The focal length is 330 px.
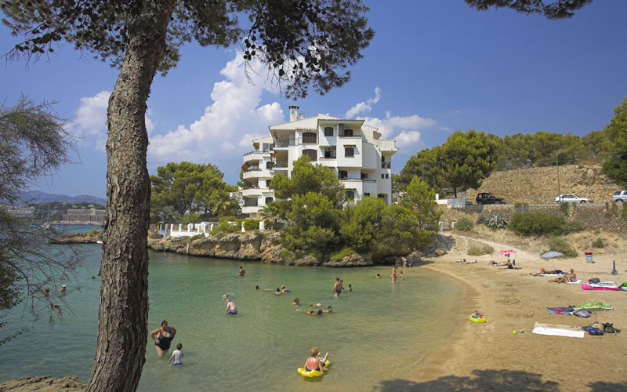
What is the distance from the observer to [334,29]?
20.3 feet

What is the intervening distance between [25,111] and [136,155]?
15.9 feet

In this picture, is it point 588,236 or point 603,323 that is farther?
point 588,236

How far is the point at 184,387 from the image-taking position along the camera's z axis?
9.36m

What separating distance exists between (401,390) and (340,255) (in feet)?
77.0

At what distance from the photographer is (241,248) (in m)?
37.4

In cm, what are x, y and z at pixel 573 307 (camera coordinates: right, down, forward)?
(1135, 488, 1459)

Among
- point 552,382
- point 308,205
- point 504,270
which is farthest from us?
point 308,205

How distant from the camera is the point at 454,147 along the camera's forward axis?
1602 inches

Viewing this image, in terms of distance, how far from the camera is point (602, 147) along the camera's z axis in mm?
45656

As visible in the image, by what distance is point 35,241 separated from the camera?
6.16 meters

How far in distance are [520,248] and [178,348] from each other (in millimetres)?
31405

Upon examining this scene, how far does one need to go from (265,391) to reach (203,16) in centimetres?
923

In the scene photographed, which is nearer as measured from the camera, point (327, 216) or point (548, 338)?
point (548, 338)

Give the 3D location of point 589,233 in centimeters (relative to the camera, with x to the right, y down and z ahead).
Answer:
(2405, 324, 2906)

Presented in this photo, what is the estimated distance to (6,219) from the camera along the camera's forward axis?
20.2 ft

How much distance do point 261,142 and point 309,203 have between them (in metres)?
21.7

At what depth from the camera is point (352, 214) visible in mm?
32656

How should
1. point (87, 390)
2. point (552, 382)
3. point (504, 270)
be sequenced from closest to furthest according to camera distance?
point (87, 390), point (552, 382), point (504, 270)

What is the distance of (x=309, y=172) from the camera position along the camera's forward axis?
33.3 m

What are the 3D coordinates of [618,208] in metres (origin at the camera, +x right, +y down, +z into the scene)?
(26.12, 1.04, 28.56)

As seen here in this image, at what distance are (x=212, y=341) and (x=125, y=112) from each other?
1172 centimetres

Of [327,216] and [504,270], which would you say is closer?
[504,270]
